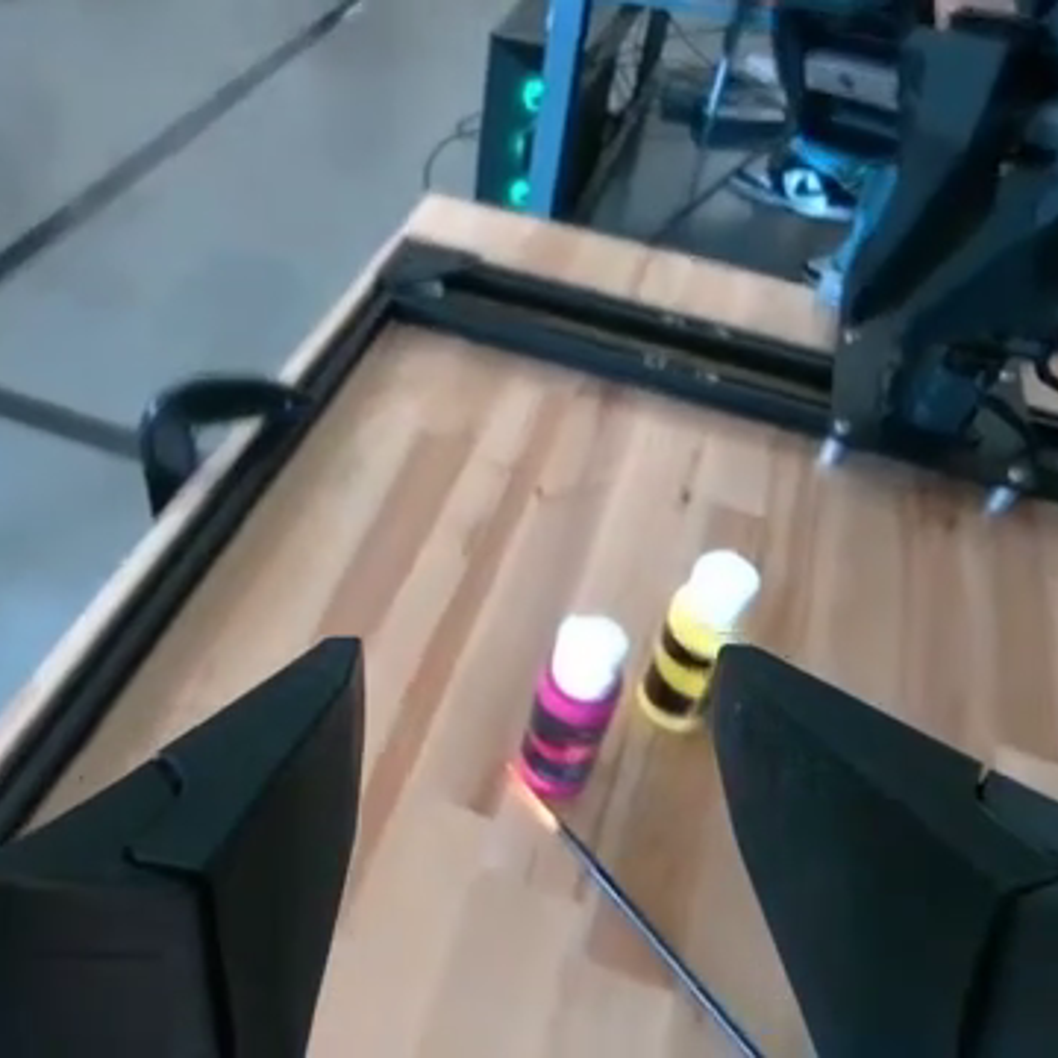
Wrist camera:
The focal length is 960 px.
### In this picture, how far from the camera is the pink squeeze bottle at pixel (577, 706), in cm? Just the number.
37.9

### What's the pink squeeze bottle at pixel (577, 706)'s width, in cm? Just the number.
3.2

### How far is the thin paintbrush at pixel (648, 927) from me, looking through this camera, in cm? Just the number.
39.1

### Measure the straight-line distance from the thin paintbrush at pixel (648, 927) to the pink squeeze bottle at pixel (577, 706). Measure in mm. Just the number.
99

